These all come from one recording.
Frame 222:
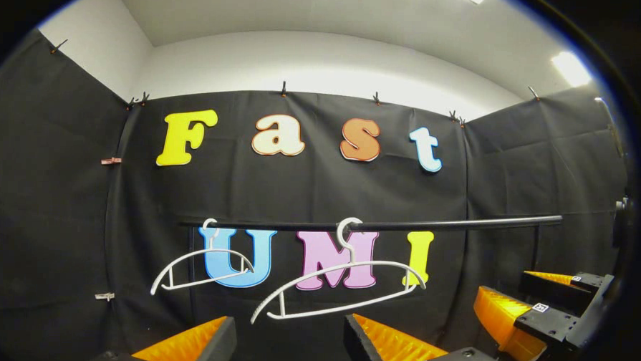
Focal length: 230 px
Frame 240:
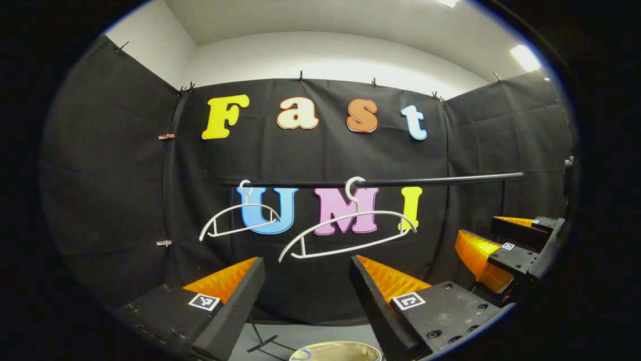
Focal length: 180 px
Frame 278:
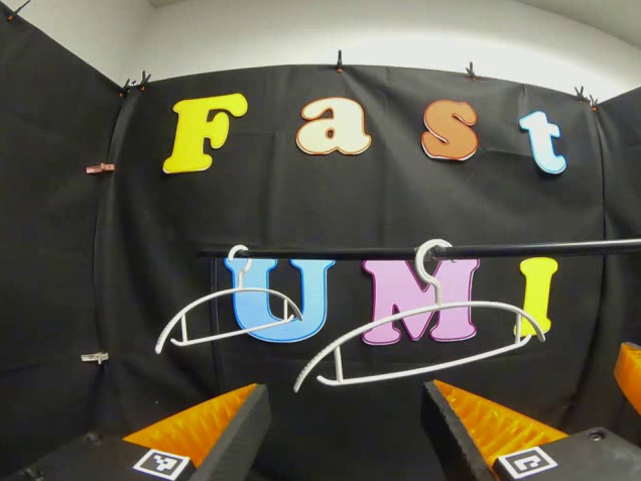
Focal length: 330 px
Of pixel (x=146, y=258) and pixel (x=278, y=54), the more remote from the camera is pixel (x=278, y=54).
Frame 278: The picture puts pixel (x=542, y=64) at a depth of 1.047 metres.
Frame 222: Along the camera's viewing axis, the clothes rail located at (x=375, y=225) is 0.394 metres out.
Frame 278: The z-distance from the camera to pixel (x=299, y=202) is 0.989 metres.
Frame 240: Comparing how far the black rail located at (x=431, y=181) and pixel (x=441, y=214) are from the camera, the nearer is the black rail located at (x=431, y=181).
